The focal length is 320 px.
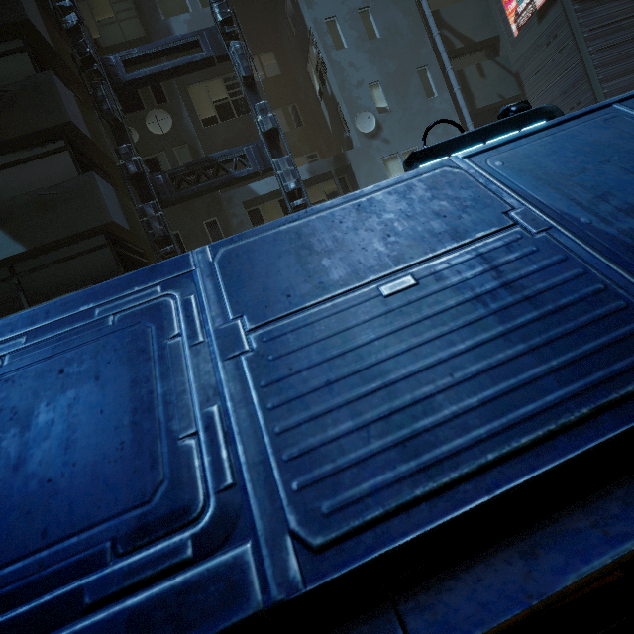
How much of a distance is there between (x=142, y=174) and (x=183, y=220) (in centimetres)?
212

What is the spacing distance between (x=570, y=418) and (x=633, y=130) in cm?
114

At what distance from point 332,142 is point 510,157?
16.8 metres

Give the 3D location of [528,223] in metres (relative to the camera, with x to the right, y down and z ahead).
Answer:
(0.61, -0.27, 0.91)

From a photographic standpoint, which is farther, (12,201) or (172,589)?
(12,201)

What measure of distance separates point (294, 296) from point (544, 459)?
638 millimetres

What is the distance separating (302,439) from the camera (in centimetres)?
65

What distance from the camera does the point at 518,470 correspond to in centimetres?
57

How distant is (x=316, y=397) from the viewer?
70cm

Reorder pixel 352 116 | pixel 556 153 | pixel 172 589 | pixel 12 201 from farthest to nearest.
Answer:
pixel 352 116 → pixel 12 201 → pixel 556 153 → pixel 172 589

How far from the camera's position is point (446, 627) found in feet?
1.55

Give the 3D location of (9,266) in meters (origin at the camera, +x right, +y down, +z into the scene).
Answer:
(-8.68, -1.41, 8.95)

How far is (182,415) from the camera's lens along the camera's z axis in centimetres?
71

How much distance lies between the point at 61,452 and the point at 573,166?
1.63m

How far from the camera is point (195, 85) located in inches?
542

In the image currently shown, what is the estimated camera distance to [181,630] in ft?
1.66

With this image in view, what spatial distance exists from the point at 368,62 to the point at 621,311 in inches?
638

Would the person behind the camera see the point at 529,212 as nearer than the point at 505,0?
Yes

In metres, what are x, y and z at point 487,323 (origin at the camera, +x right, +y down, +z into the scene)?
(0.40, 0.02, 0.74)

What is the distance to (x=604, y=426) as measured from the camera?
1.94ft

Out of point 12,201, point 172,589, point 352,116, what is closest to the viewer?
point 172,589

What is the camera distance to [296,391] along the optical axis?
27.9 inches

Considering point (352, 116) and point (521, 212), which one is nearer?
point (521, 212)
